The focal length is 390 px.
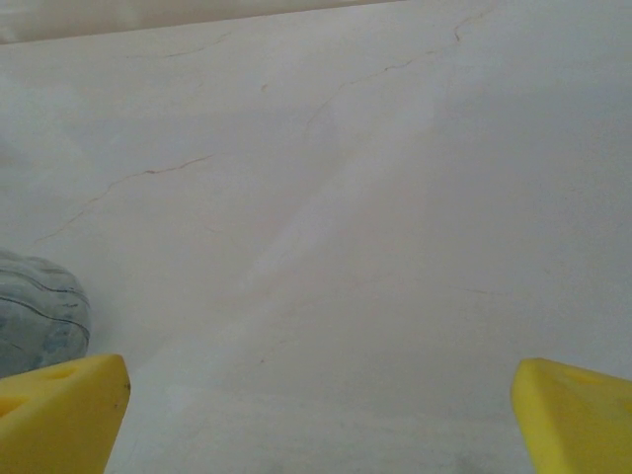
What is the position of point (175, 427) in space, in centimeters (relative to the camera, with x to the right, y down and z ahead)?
(-5.6, 7.7, 15.7)

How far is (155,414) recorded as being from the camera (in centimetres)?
16.1

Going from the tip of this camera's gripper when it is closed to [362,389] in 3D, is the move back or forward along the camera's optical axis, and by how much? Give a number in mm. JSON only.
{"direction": "forward", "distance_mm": 59}

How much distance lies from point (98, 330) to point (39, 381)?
12.9 centimetres

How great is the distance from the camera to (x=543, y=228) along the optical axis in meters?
0.184

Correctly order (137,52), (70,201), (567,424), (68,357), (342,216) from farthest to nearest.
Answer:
(137,52) → (70,201) → (342,216) → (68,357) → (567,424)

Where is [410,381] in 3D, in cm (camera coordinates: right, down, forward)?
(3.8, 5.7, 15.2)

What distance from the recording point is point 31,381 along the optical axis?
0.246 feet

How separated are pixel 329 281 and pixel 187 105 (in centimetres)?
20.7

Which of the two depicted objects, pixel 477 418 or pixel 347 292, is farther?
pixel 347 292

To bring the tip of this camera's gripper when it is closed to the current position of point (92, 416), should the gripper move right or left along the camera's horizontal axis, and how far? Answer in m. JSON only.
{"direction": "left", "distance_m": 0.048}

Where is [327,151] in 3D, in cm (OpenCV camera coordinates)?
(0.8, -5.4, 24.5)

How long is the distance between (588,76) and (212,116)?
25.7 cm

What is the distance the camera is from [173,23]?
0.431 meters

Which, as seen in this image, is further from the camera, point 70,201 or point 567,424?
point 70,201

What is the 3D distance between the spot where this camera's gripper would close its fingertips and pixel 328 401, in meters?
0.067

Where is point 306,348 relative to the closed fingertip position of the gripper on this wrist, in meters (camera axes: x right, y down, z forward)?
(-0.005, 0.014, 0.074)

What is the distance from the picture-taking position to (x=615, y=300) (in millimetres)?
157

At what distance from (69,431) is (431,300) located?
0.139m

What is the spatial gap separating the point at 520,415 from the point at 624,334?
0.093 meters

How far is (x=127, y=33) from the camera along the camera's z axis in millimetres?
422

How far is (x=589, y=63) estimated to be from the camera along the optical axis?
0.254 m

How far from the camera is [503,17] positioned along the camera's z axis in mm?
310

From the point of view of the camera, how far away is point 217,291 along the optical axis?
19.4cm

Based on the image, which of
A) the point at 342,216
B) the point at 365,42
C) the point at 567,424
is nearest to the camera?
the point at 567,424

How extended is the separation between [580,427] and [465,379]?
0.266ft

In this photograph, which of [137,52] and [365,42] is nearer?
[365,42]
